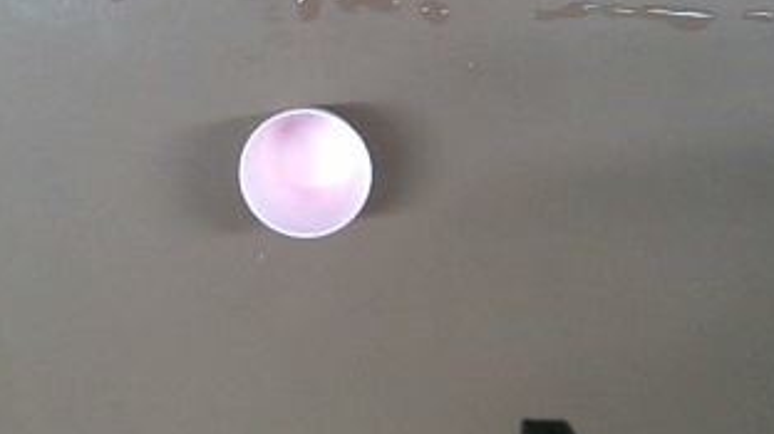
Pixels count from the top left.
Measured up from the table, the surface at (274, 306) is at 0 in.
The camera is 25 in above the table.
